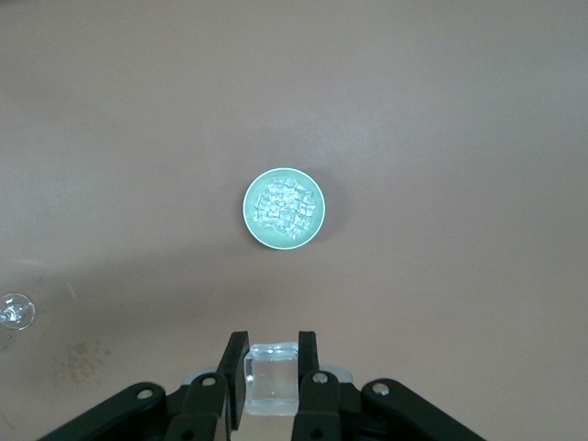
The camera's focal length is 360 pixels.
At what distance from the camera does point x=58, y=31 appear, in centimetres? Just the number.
59.3
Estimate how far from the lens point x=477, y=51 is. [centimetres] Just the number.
61.1
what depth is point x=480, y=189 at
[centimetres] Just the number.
63.8
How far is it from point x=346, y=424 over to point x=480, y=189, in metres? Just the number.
0.632
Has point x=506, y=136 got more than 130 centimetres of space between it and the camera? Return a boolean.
false
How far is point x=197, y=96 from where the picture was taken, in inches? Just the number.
24.0
